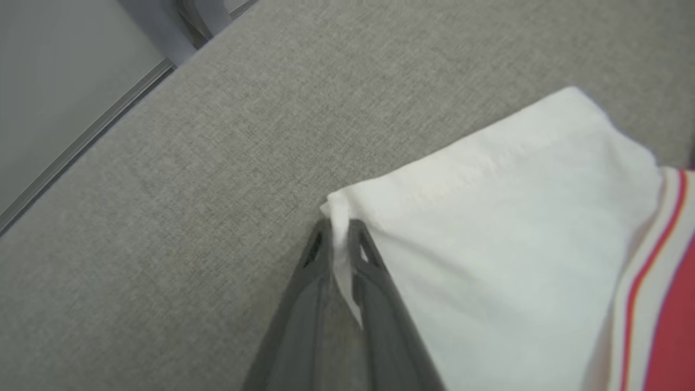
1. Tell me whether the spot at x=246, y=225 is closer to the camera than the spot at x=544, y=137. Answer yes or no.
Yes.
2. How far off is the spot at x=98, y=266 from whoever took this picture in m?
0.093
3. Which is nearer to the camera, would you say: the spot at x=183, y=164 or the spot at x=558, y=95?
spot at x=183, y=164
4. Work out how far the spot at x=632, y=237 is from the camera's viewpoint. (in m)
0.107
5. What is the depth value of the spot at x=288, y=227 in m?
0.099
